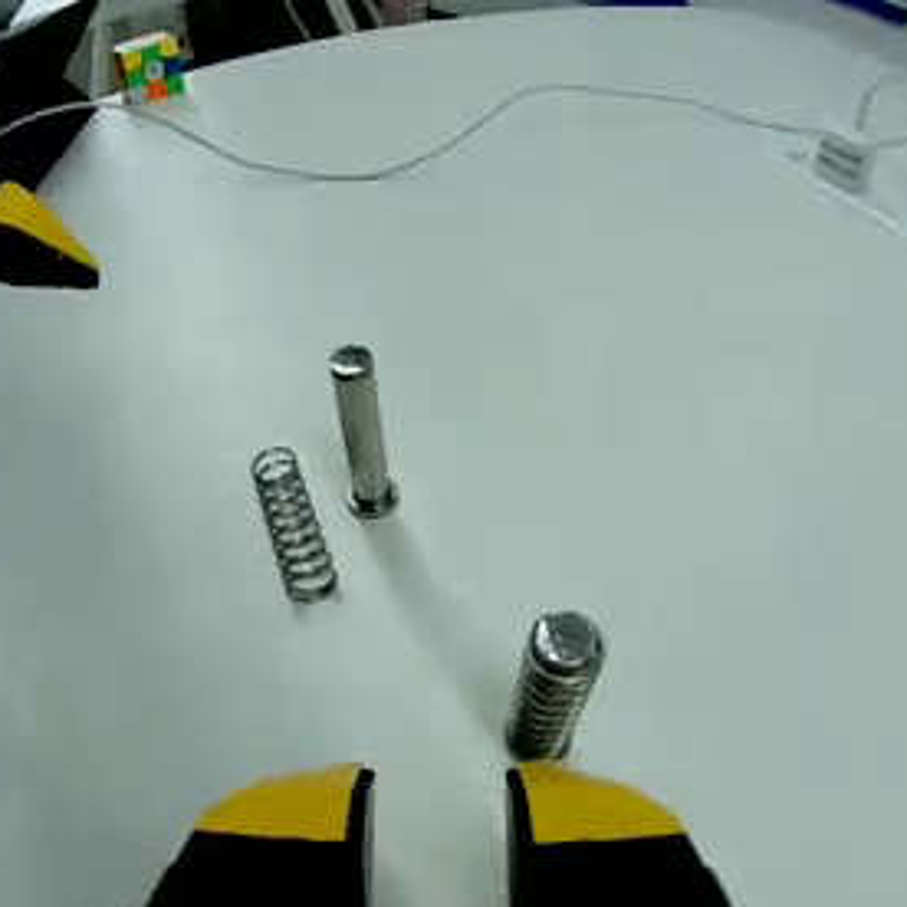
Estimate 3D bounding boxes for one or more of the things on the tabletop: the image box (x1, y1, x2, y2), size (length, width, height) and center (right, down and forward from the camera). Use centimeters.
metal bolt with spring: [506, 611, 605, 759]; [1.4, 1.1, 5.9]; [2.0, 5.5, 14.4] cm
metal spring: [506, 670, 592, 759]; [1.5, 0.6, 4.5]; [2.0, 6.2, 14.6] cm
silver metal pin: [329, 345, 398, 519]; [1.3, 0.8, 5.9]; [-2.5, -0.3, 19.7] cm

